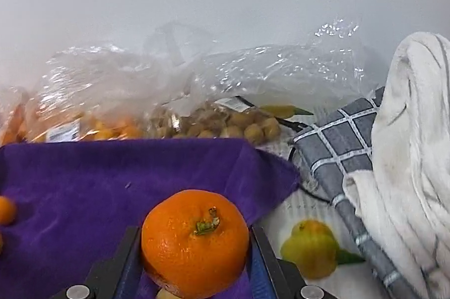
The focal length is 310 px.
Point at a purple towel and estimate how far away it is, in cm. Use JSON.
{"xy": [77, 195], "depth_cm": 31.9}
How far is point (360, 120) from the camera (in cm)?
29.0
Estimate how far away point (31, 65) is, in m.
0.43
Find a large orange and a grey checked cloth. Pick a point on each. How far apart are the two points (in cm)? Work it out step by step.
Large orange: at (195, 235), depth ≈ 9.9 cm
Grey checked cloth: at (336, 148), depth ≈ 27.7 cm
Offset across the image ≈ 14.2 cm
Depth offset = 27.7 - 9.9 = 17.8 cm
Total distance = √(offset across the image² + depth offset²) = √(14.2² + 17.8²) = 22.8 cm
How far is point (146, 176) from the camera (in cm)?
32.8
